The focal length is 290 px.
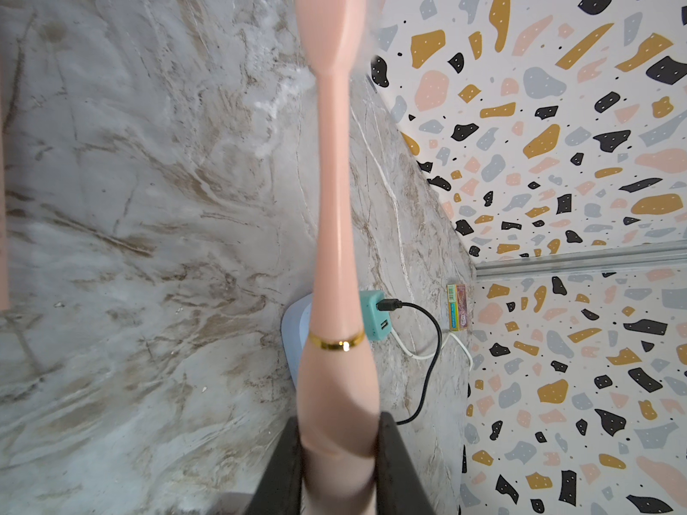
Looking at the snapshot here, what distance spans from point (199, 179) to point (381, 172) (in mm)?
285

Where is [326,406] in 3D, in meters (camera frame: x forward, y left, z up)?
(0.072, 0.004, -0.035)

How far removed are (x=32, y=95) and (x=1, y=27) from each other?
0.106 ft

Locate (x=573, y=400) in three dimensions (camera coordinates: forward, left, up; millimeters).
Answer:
(599, -467, -273)

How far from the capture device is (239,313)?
237mm

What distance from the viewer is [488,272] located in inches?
31.63

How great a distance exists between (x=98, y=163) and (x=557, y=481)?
0.811m

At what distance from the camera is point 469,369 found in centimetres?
65.6

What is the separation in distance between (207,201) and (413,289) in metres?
0.356

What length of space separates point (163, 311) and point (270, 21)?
0.286 m

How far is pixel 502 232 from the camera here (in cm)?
70.5

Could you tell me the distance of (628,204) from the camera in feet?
1.855

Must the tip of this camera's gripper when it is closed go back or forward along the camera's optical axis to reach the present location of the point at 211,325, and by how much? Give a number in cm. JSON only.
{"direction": "forward", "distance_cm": 12.5}

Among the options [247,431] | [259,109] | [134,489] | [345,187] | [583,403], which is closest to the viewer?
[345,187]

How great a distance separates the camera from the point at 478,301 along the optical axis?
31.33 inches

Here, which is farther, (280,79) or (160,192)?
(280,79)

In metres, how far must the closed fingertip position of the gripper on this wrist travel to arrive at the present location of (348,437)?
0.023

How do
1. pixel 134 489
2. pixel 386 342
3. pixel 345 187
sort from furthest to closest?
1. pixel 386 342
2. pixel 134 489
3. pixel 345 187

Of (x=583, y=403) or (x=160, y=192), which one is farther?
(x=583, y=403)

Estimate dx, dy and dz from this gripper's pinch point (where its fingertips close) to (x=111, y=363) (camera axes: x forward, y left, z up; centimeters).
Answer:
(7.5, 13.8, -0.7)

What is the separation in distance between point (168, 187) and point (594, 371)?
0.799 metres

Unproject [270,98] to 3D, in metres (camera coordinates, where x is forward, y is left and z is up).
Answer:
(0.290, 0.073, 0.148)

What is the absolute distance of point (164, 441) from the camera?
185 millimetres

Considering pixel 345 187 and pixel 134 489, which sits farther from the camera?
pixel 134 489

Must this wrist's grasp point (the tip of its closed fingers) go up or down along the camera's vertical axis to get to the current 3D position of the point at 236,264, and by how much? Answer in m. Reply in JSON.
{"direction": "up", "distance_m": 0.048}

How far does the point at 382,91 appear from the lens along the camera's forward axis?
498 mm

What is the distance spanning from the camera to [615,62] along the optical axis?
1.322ft
